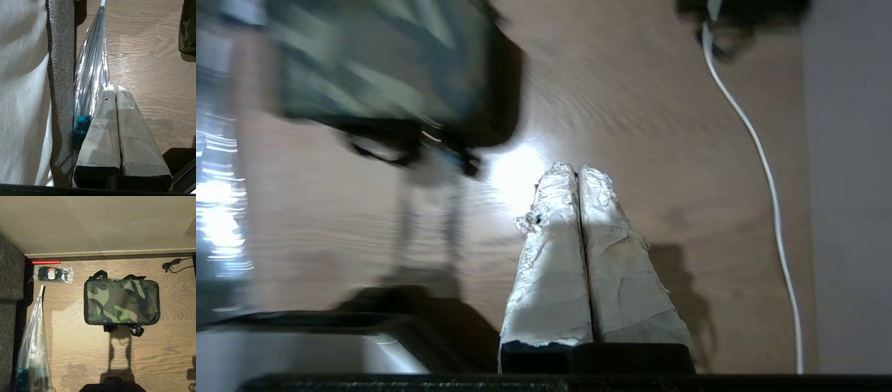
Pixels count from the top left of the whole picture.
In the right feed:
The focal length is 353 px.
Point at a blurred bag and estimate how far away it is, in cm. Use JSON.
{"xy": [380, 66], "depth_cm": 47.7}
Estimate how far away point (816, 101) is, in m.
0.567
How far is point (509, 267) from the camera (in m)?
0.630
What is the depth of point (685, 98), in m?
0.615
